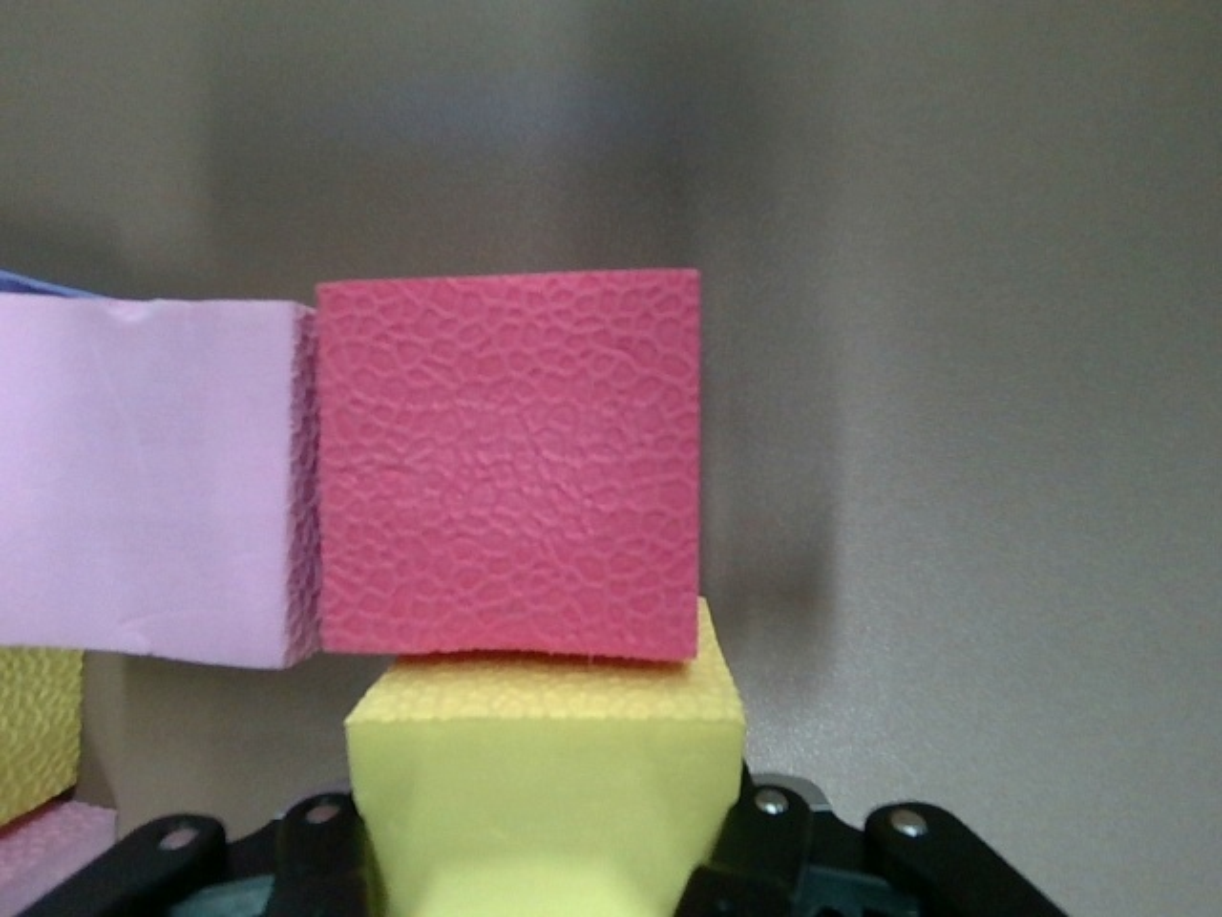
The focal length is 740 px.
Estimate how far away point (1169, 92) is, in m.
0.158
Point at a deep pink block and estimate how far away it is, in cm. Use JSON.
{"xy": [508, 465], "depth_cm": 10.8}
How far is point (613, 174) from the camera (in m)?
0.168
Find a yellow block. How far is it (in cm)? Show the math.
Position in the image: (545, 782)
Opposite edges: (368, 824), (743, 746)
Size in pixels = √((743 - 368)² + (824 - 746)²) = 383 px
True size ≈ 5.4 cm
Depth = focal length · true size / size in pixels = 740 · 5.4 / 383 = 10.4 cm
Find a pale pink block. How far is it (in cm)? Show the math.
Position in the image: (149, 476)
Opposite edges: (159, 300), (159, 656)
Size in pixels = 656 - 300 = 356 px
True size ≈ 5.3 cm
Depth = focal length · true size / size in pixels = 740 · 5.3 / 356 = 11.0 cm
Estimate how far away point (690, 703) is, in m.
0.106
